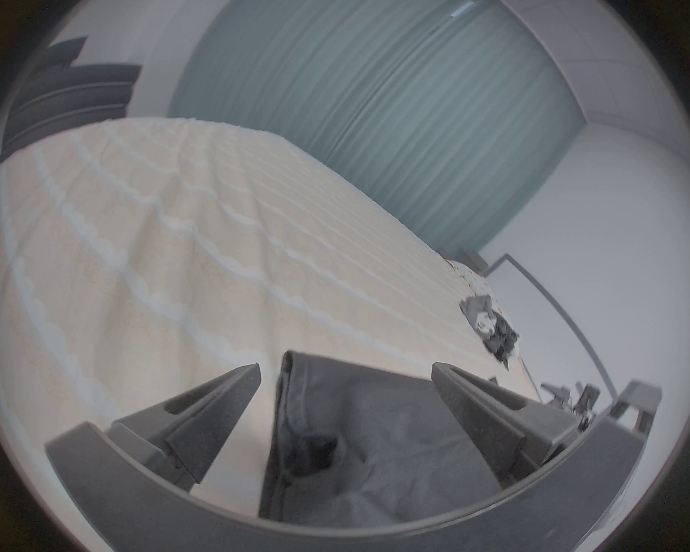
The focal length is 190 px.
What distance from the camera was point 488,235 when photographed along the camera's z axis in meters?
1.587

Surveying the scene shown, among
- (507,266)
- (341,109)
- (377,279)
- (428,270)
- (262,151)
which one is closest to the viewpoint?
(377,279)

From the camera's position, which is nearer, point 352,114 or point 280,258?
point 280,258

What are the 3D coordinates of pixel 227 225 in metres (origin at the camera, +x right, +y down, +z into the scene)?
(-0.133, -0.057, 0.188)

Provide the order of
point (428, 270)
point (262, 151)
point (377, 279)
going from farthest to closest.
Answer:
point (428, 270) → point (262, 151) → point (377, 279)

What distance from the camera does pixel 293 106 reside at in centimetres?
106.9

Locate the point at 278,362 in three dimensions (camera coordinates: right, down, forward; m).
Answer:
(-0.051, 0.067, 0.133)

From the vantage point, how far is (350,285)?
27.3 centimetres

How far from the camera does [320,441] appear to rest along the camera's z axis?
0.314 ft

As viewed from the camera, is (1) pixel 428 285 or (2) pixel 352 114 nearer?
(1) pixel 428 285

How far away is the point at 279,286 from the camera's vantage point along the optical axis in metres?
0.185

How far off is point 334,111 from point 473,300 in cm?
150.3

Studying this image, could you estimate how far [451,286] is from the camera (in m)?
0.803

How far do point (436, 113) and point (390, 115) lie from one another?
36.5 cm

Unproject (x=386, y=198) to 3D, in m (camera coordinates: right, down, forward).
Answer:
(0.356, -0.645, 1.473)

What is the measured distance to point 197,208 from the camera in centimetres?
17.1

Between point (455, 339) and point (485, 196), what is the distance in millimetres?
1651

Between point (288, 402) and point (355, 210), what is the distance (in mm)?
633

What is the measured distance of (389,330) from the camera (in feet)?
0.839

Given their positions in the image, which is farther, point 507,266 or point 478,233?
point 478,233

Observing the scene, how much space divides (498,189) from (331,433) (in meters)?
2.061

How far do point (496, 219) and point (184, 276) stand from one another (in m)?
2.186

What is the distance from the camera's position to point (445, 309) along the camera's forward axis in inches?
19.98
